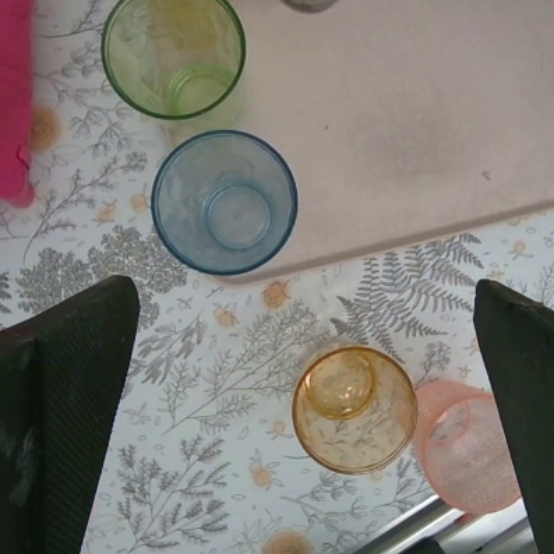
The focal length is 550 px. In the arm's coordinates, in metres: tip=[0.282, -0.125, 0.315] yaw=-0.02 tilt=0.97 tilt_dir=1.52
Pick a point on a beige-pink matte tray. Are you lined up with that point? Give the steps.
Beige-pink matte tray: at (445, 103)
Spot straight below the gripper: (288, 279)
Gap right in the image ≈ 0.134 m
Gap up in the image ≈ 0.149 m
Image right, in the arm's axes = (cos(yaw), sin(yaw)) = (cos(-0.02), sin(-0.02)) = (1.000, -0.020)
Image up, in the arm's axes = (-sin(yaw), cos(yaw)) = (0.020, 1.000)
Move = gap right * image right + gap up * image up = 0.134 * (1.000, -0.020) + 0.149 * (0.020, 1.000) = (0.137, 0.146) m
Goal = tip + move = (0.282, -0.125) + (0.137, 0.146) = (0.419, 0.021) m
Length of the move = sqrt(0.137^2 + 0.146^2) = 0.200 m
Lined up (within 0.02 m)? 0.200 >= 0.02, so no
